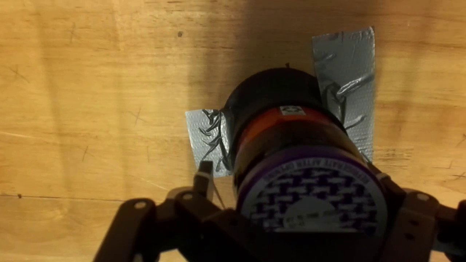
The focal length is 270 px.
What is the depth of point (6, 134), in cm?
25.6
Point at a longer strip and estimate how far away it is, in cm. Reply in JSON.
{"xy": [351, 62], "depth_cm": 21.9}
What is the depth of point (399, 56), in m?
0.217
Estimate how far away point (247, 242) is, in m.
0.079
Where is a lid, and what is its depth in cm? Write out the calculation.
Location: (314, 189)
Edges: (241, 187), (382, 192)
Size in the image = √((382 - 241)² + (192 - 187)²) = 141 px
Actual size ≈ 6.0 cm
Distance = focal length · actual size / size in the image = 270 · 6.0 / 141 = 11.5 cm
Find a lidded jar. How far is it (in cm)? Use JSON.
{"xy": [302, 139], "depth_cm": 12.5}
